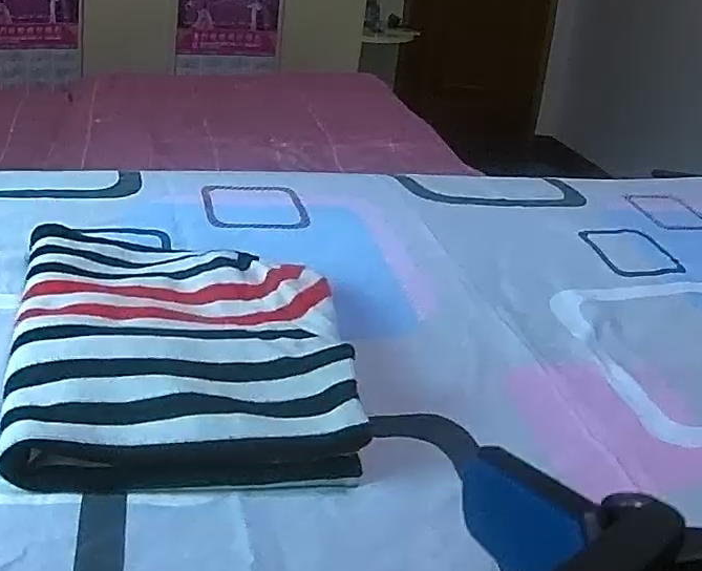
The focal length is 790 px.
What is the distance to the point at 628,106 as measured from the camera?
122.14 inches

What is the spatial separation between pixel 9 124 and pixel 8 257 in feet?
4.123

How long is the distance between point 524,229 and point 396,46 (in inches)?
98.42

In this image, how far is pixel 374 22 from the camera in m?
2.985

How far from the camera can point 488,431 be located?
0.505 meters

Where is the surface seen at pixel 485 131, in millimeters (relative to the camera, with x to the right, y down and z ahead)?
(631, -697, 3515)

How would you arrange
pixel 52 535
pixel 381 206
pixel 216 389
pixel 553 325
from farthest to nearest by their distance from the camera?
pixel 381 206 > pixel 553 325 > pixel 216 389 > pixel 52 535

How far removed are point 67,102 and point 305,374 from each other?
166.7 cm

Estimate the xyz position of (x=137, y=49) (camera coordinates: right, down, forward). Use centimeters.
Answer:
(-72.0, -81.8, 253.4)

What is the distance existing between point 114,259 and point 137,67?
219.3 centimetres

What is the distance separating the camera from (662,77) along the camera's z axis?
287.7cm

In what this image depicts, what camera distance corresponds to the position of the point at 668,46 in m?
2.822

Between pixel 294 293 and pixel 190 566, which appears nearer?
pixel 190 566

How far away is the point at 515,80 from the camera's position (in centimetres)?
346.8

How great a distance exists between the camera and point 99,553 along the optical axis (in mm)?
355

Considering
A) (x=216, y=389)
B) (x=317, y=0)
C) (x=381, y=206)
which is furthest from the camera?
(x=317, y=0)

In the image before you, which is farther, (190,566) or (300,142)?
(300,142)

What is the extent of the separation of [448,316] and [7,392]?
359mm

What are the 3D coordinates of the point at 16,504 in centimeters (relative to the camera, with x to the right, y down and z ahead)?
(-17.1, 11.7, 36.9)

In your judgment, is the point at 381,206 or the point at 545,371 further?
the point at 381,206

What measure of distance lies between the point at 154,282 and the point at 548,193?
1.884 feet

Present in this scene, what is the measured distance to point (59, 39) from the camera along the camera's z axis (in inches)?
95.48

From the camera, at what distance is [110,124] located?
166.2 cm
